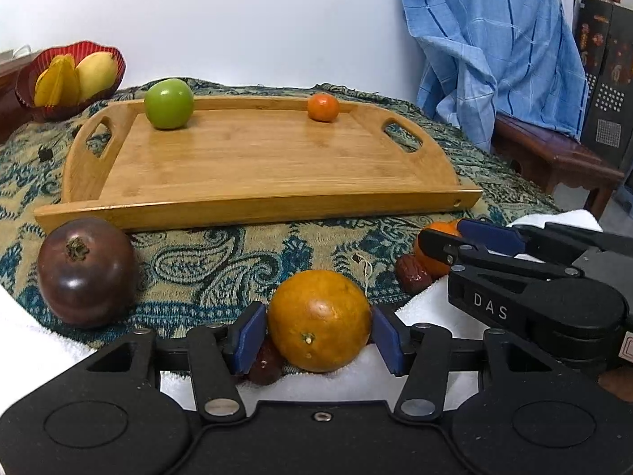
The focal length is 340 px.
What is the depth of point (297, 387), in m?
0.15
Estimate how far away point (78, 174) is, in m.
0.21
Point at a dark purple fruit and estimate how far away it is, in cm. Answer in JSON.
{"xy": [85, 271], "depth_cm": 14.0}
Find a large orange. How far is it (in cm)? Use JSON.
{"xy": [319, 320], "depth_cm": 13.3}
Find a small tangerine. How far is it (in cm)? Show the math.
Pixel: (322, 107)
Opposite edges: (306, 107), (339, 107)
Size in the image = 339 - 306 = 33 px
Physical size ≈ 4.3 cm
Depth = focal length * physical size / size in the image = 340 * 4.3 / 33 = 44.3 cm
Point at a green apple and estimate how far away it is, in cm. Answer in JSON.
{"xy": [168, 103], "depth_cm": 31.7}
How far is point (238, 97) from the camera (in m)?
0.41
